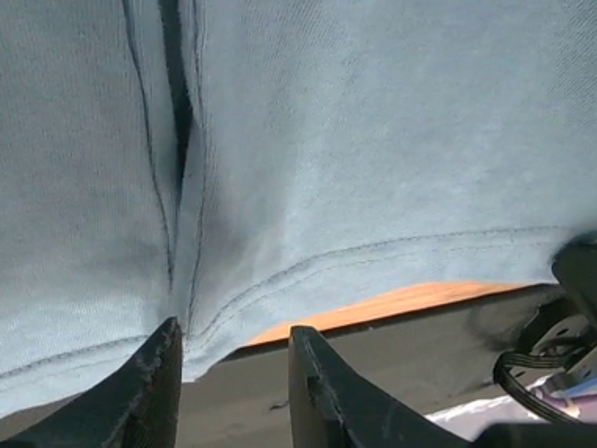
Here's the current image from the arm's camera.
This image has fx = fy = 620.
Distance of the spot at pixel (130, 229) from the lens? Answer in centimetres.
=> 13.4 cm.
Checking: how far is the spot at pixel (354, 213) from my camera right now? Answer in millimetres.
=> Its depth is about 164 mm.
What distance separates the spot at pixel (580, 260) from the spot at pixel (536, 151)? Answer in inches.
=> 1.8 in
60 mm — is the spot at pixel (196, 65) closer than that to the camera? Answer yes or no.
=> No.
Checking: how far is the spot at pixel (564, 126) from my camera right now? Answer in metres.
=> I'd say 0.164 m.
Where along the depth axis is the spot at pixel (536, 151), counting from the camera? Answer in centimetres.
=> Estimated at 16.8 cm.
